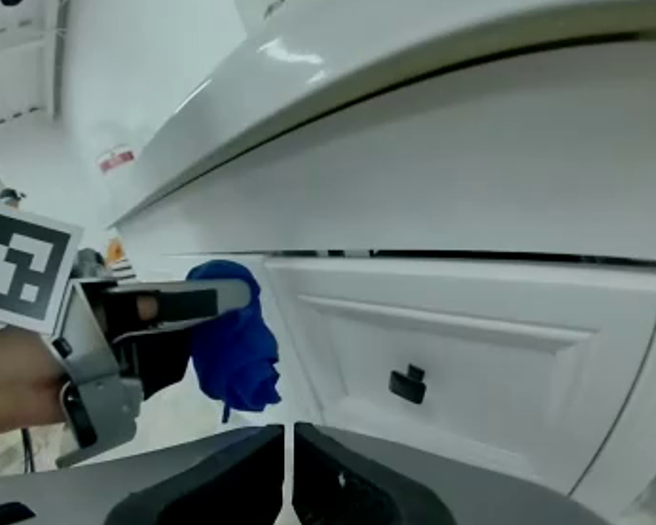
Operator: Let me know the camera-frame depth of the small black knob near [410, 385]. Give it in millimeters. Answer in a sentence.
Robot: The distance from the camera to the small black knob near [410, 385] is 213 millimeters.
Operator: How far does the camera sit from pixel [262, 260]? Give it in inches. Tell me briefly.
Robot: Pixel [262, 260] sits 10.7 inches from the camera.
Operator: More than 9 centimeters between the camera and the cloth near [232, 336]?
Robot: Yes
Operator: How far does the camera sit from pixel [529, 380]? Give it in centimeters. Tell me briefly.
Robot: The camera is separated from pixel [529, 380] by 15.6 centimeters.
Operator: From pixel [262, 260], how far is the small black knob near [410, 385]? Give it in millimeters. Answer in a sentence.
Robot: The 3D distance between pixel [262, 260] and the small black knob near [410, 385] comes to 173 millimeters.
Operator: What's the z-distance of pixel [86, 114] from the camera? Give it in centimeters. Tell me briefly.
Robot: From the lens, pixel [86, 114] is about 187.2 centimeters away.
